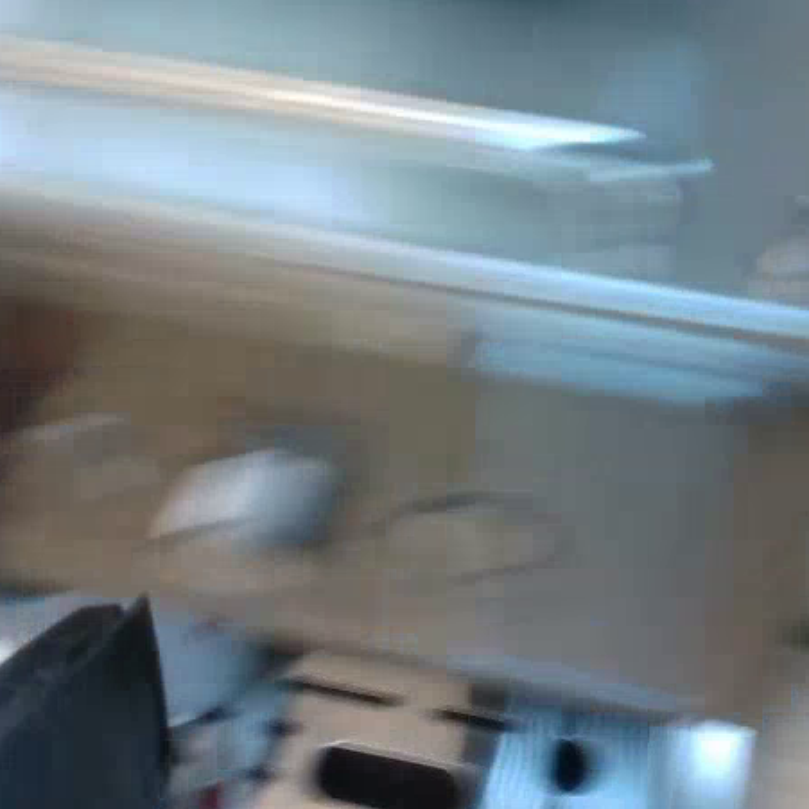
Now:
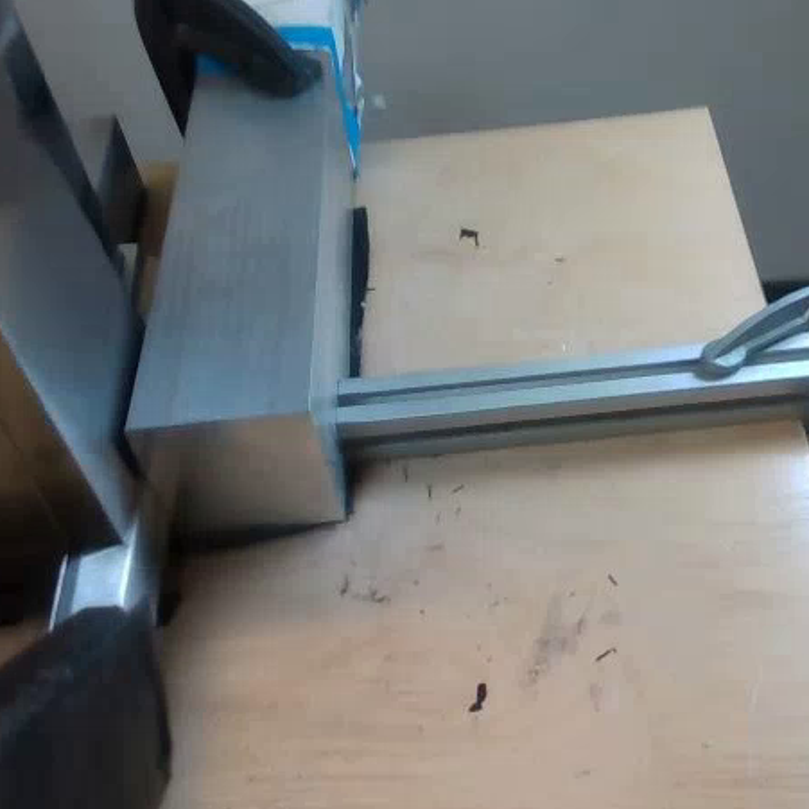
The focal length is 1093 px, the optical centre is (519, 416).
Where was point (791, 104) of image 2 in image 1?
out of view
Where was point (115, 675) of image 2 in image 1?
on the gripper
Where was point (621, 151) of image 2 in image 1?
out of view
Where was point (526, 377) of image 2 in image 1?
out of view
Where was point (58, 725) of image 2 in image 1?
on the gripper
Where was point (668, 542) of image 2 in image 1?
out of view
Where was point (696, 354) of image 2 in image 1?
out of view
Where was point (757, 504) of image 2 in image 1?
out of view
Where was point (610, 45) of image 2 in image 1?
out of view
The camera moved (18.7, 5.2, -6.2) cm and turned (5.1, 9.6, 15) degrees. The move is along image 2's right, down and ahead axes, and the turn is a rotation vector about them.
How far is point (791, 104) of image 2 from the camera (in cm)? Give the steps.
In image 1: out of view, so can't triangulate
Depth ~ 130.9 cm
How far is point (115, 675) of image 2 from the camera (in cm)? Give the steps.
In image 1: it moves with the camera, so can't triangulate
Depth ~ 9.6 cm
